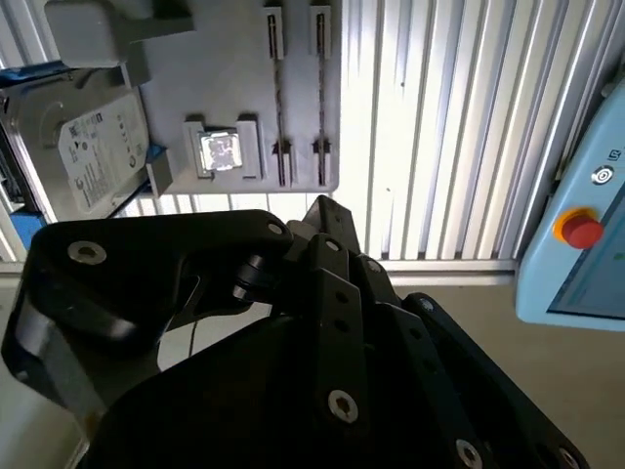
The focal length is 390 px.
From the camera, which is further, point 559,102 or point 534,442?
point 559,102

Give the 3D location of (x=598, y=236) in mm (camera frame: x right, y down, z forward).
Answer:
(249, 3, 332)

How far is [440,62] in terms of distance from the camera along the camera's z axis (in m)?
0.317

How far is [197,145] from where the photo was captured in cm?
34.3

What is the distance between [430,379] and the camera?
3.02 inches

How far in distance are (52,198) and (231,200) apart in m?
0.176

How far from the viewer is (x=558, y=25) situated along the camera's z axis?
301 millimetres

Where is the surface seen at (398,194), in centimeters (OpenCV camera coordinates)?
(8.6, -3.8, 38.1)

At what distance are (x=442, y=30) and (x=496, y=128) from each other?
9.9 cm

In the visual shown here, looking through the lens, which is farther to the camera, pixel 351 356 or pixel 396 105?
pixel 396 105

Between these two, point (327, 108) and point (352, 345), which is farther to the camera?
point (327, 108)

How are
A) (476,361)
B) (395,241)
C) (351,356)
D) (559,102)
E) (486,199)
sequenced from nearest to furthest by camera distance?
(351,356)
(476,361)
(559,102)
(486,199)
(395,241)

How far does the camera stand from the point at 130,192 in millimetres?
316

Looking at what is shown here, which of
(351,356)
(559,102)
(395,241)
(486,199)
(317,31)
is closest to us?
(351,356)

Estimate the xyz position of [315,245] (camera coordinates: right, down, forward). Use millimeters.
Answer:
(1, 4, 115)

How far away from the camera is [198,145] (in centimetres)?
34.2

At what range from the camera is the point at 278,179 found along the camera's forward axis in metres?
0.347

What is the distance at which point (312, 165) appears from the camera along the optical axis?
356 mm

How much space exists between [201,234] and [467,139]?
0.317 meters

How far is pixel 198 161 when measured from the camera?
0.350 meters

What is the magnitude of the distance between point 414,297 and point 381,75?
0.257 meters

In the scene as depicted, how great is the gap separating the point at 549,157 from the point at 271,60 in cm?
26.7

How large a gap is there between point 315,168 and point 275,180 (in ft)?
0.145
